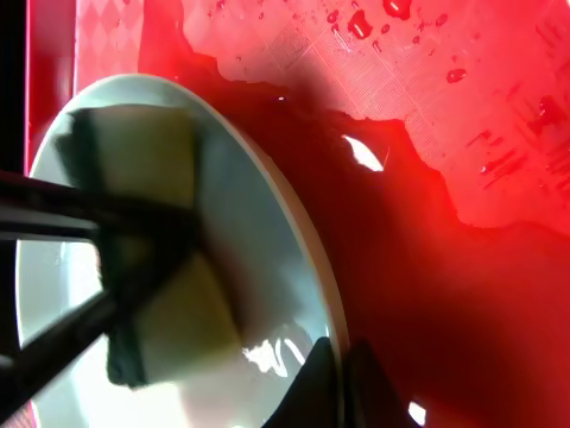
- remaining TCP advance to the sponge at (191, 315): 0.02m
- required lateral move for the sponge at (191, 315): left
